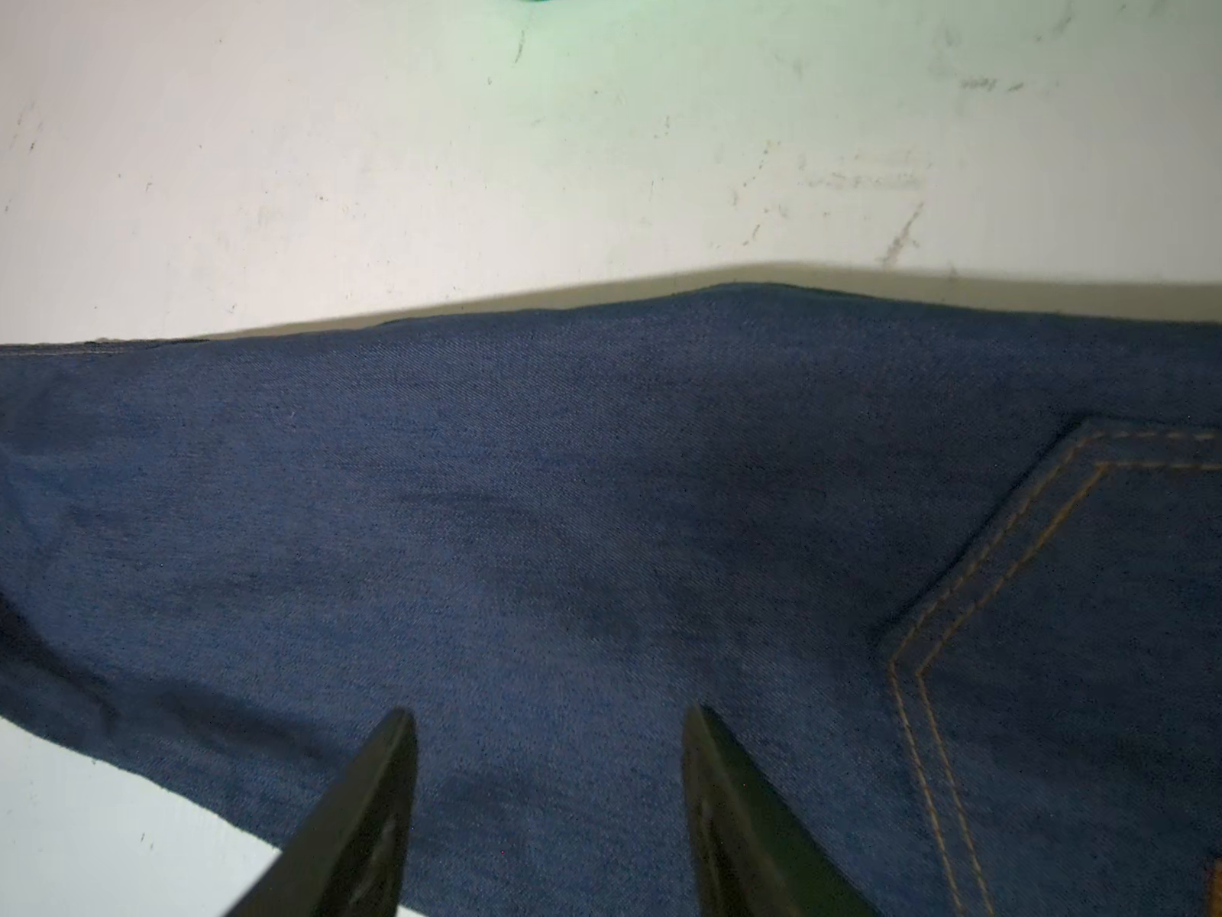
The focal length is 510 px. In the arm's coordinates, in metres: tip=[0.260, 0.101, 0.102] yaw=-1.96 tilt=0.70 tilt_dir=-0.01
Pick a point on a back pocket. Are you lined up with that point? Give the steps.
Back pocket: pixel (1105, 635)
Where the gripper would land if it went straight down: (612, 651)
Error right in the image ≈ 0.120 m
Error up in the image ≈ 0.013 m
Image right, in the arm's axes = (cos(yaw), sin(yaw)) = (cos(-1.96), sin(-1.96)) = (-0.379, -0.925)
Image up, in the arm's axes = (-sin(yaw), cos(yaw)) = (0.925, -0.379)
Move = error right · image right + error up · image up = 0.120 · (-0.379, -0.925) + 0.013 · (0.925, -0.379) = (-0.033, -0.116) m
Goal = tip + move = (0.260, 0.101) + (-0.033, -0.116) = (0.227, -0.015) m
Length of the move = √((-0.033)² + (-0.116)²) = 0.121 m
Lined up (within 0.02 m)? 0.121 ≥ 0.02, so no
